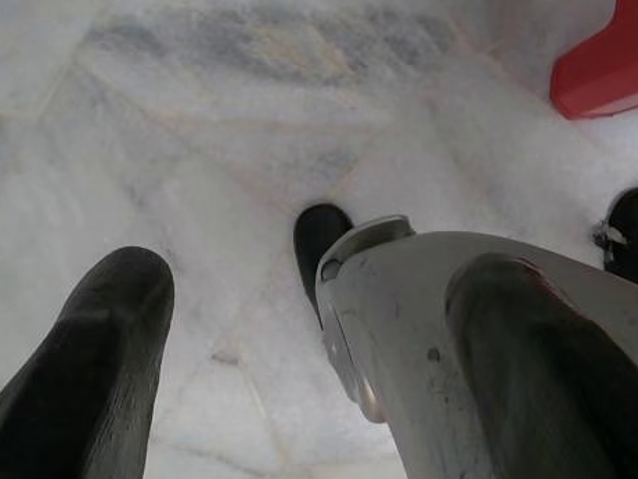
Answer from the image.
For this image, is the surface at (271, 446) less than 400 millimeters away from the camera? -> No.
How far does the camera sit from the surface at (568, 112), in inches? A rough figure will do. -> The depth is 24 inches.
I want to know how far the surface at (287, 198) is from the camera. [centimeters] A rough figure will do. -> Approximately 61 centimeters.
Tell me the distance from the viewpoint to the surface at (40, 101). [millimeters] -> About 601 millimeters.
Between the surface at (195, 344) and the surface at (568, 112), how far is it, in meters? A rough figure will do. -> roughly 0.47 meters
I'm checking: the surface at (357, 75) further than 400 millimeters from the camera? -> Yes.
